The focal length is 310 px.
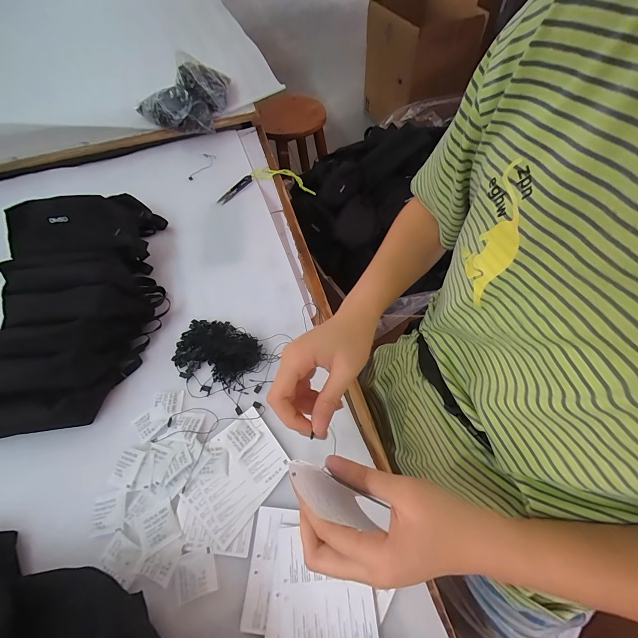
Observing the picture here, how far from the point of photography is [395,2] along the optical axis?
1812 millimetres

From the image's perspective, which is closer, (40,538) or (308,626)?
(308,626)

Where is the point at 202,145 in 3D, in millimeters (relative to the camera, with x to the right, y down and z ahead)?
(-275, -408, 717)

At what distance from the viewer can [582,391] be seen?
7.35 inches

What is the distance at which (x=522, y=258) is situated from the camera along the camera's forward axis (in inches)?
8.29

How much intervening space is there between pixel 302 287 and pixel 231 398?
20.6 cm

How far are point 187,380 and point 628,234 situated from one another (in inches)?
17.84

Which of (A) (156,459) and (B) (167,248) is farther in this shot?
(B) (167,248)

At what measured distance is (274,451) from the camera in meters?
0.36

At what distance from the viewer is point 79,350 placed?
0.39 metres

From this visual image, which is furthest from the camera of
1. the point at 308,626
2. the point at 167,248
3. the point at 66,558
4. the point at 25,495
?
the point at 167,248

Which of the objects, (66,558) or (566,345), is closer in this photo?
(566,345)

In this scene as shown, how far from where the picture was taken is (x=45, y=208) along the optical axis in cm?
46.9

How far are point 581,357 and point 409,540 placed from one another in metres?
0.16

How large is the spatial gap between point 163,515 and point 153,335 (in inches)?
9.55

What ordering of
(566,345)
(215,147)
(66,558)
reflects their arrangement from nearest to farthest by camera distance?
1. (566,345)
2. (66,558)
3. (215,147)

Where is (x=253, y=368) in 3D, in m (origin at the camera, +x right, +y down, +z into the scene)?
(-0.091, 0.069, 0.423)

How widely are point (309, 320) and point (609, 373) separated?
0.34 metres

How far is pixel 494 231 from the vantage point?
8.87 inches

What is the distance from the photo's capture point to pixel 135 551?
32.1cm

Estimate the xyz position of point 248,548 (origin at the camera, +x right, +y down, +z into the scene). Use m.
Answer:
(-0.074, 0.239, 0.318)

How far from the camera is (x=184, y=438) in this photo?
1.225 feet

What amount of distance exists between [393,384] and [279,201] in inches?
17.09
